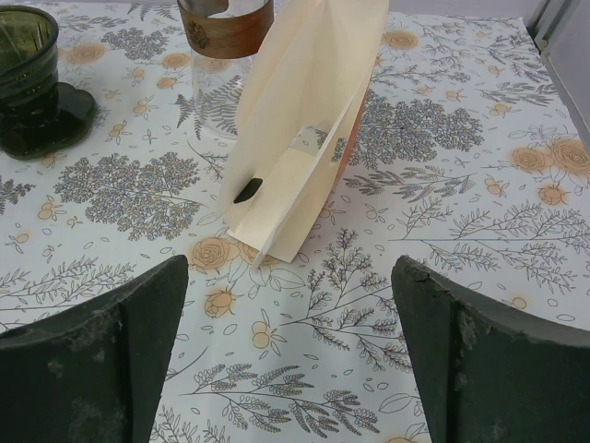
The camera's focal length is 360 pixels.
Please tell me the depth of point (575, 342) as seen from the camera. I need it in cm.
Roughly 6.2 centimetres
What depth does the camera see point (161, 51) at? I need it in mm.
Roughly 406 millimetres
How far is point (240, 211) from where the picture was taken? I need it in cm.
Roughly 26.4 centimetres
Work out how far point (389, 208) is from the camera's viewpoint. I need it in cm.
Roughly 28.5 centimetres
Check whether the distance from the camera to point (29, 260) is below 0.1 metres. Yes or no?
No
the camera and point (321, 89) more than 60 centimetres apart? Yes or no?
No
